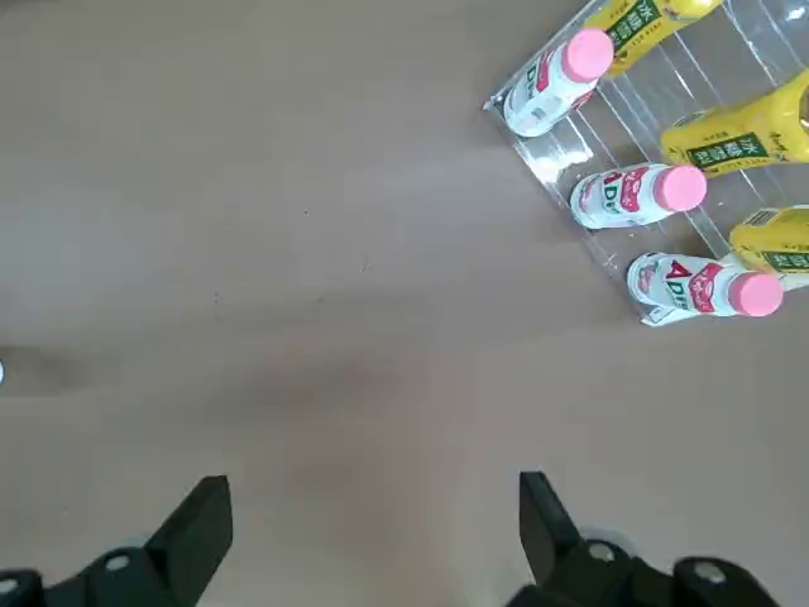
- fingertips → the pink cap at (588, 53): 39 centimetres
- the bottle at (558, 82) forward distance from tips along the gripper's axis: 30 centimetres
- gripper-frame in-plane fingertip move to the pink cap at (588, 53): 16 centimetres right, then 23 centimetres up
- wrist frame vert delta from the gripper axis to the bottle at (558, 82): 22 centimetres up
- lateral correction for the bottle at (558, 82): Right
